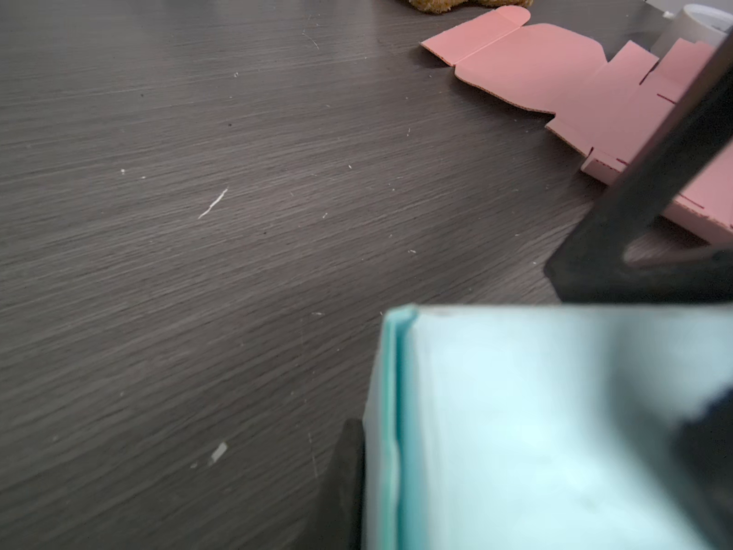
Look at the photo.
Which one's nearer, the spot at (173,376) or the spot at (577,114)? Closer: the spot at (173,376)
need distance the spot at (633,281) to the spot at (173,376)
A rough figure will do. It comes to 156 millimeters.
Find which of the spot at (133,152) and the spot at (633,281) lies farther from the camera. That's the spot at (133,152).
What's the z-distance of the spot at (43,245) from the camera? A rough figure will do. Somewhere near 148 millimeters.
